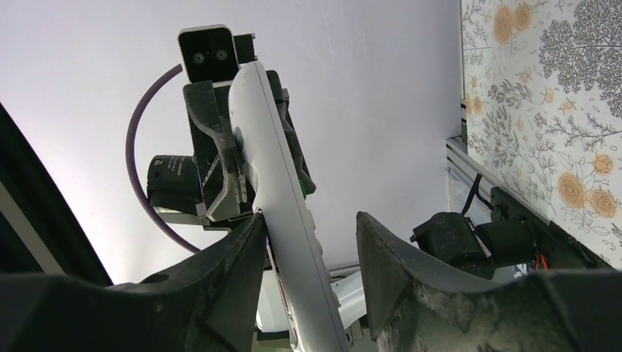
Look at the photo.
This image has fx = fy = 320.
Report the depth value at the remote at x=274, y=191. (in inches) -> 5.2 in
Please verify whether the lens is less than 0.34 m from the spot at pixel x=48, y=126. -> Nope
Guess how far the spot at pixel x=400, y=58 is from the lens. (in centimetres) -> 62.8 cm
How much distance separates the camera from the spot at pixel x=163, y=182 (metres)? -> 0.287 m
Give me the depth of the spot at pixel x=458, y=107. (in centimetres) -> 66.5 cm
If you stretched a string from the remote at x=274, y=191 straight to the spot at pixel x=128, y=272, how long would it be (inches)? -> 36.2 in
